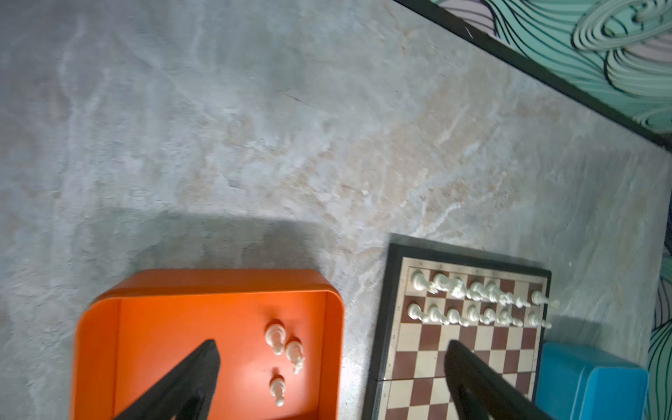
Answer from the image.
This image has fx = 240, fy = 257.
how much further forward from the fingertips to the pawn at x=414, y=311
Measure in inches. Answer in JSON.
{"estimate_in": 5.3}
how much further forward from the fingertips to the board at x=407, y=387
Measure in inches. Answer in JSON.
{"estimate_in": 4.1}
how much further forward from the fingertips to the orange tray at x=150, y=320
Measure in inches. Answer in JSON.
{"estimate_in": 3.5}
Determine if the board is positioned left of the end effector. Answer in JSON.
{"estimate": false}
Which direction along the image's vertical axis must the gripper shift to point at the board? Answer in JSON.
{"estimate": "down"}
